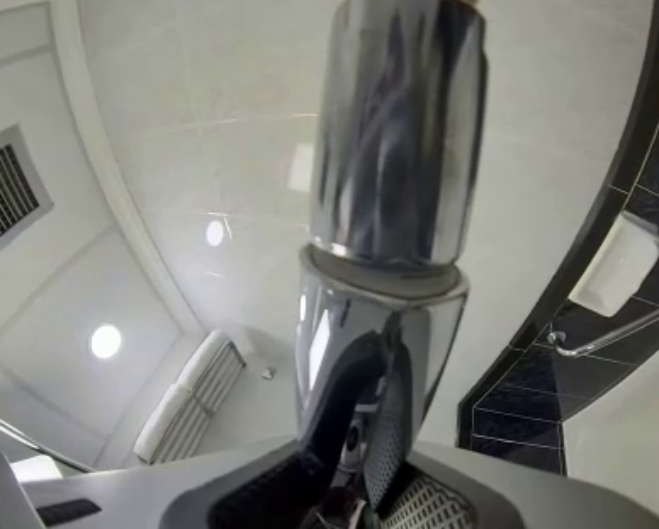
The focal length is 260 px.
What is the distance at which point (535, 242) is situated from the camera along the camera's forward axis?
41.6 cm

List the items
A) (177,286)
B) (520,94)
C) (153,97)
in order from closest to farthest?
1. (520,94)
2. (153,97)
3. (177,286)

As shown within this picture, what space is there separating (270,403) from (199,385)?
0.947ft

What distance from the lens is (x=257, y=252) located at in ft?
2.34

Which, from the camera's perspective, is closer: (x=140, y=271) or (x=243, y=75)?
(x=243, y=75)

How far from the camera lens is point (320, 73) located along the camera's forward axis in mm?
396

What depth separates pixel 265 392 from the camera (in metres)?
0.95

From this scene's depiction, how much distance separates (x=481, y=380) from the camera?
708 millimetres

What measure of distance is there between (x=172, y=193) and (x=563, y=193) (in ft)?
3.01

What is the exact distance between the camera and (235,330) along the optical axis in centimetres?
105.6

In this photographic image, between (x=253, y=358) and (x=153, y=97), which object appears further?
(x=253, y=358)

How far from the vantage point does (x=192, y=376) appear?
0.78m

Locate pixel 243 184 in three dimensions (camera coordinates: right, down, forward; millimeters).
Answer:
(-200, -189, 588)

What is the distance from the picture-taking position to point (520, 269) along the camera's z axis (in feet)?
1.51

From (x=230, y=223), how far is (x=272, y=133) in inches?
11.21

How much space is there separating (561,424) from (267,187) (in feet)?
4.52

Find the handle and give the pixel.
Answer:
[389,201]

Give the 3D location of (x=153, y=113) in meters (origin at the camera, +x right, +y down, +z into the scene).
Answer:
(-0.433, -0.384, 0.543)
